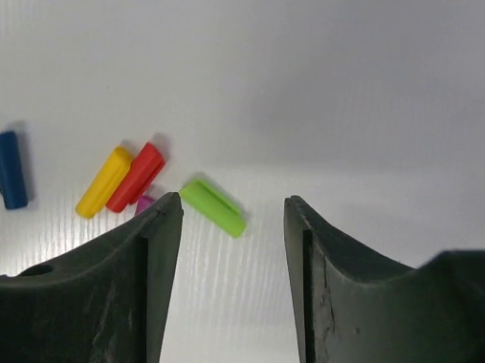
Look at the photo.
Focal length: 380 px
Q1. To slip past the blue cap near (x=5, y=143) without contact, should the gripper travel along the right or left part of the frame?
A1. right

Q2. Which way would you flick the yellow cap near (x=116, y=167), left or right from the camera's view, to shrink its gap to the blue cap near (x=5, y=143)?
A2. left

